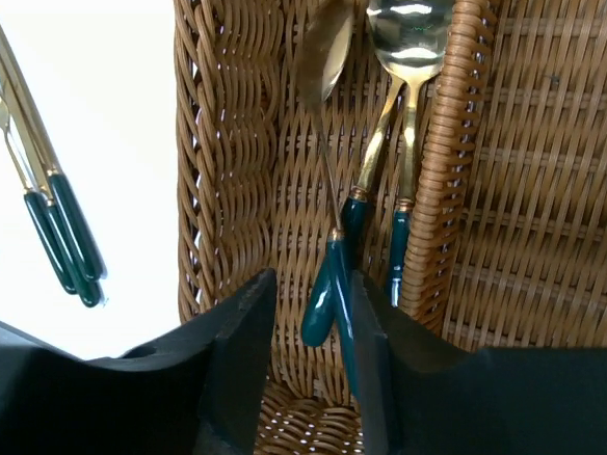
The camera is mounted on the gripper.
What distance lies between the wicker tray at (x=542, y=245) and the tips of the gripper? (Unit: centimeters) 9.9
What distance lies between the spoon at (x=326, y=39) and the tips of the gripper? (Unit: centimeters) 9.8
